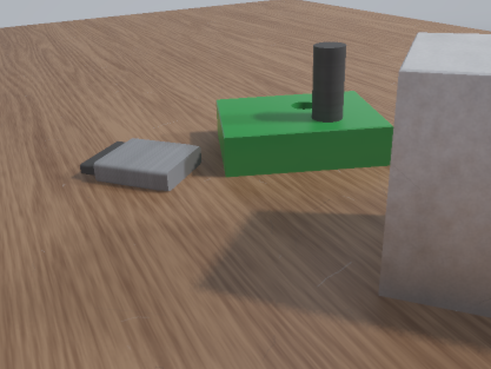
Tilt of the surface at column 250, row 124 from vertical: 90°
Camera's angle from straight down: 65°
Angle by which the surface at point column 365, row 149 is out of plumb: 0°
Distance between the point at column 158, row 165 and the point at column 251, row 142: 1.7 in
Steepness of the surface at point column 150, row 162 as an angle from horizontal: 0°
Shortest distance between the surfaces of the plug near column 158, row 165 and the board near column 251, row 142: 0.4 in
